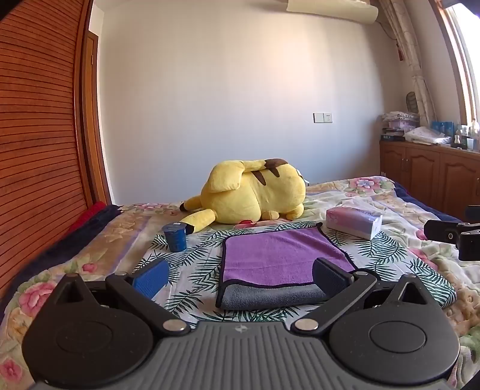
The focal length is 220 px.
**I'm trying to figure out if the purple towel at (265, 271) or the blue cup at (174, 232) is closer to the camera. Which? Tell me briefly.**
the purple towel

**The length of the blue cup at (174, 232) is what in cm? Tell me briefly.**
It measures roughly 7.8 cm.

